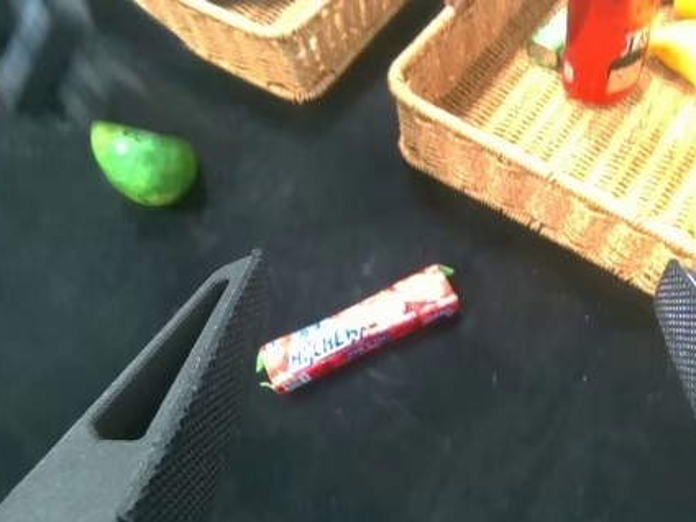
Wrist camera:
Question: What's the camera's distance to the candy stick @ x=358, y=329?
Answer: The range from the camera to the candy stick @ x=358, y=329 is 33.1 cm.

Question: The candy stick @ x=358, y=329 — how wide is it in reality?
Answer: To grasp the candy stick @ x=358, y=329, the gripper must open about 3.1 cm.

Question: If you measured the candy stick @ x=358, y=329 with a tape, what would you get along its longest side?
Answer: Measured along its longest side, the candy stick @ x=358, y=329 is about 12.6 cm.

